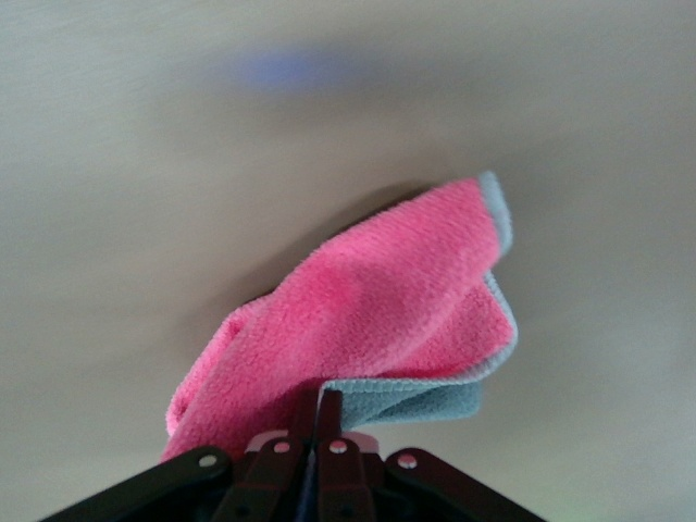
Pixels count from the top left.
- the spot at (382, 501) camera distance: 106 millimeters
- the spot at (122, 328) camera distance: 177 millimeters
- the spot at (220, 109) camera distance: 145 millimeters
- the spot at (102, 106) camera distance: 138 millimeters
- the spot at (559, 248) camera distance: 196 millimeters
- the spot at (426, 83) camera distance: 152 millimeters
